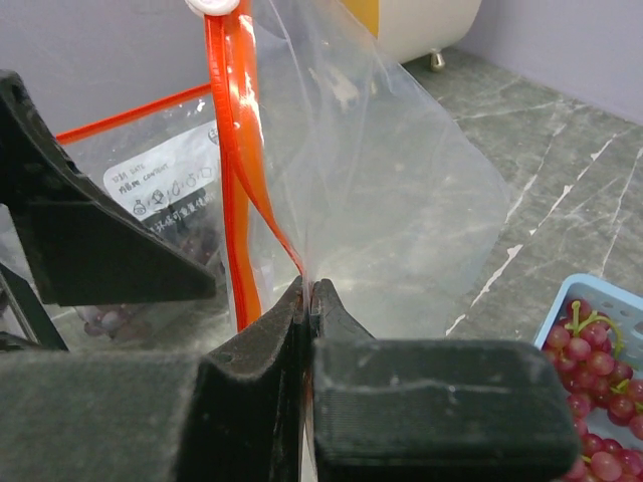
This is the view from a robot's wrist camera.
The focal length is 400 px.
Tell me the distance between the camera and the tray at pixel x=564, y=301. Measure in metres.
~0.329 metres
Tell me the distance between the camera and the spot at pixel x=159, y=29. Measure in metres.
~0.552 metres
Tell me the distance between the camera and the spot at pixel x=112, y=172. Measure in metres.
~0.340 metres
Tell me the distance between the camera and the spot at pixel x=507, y=266. Measure in metres.
~0.432 metres
Tell me the distance between the camera and the spot at pixel x=48, y=19. Measure in metres.
~0.460 metres
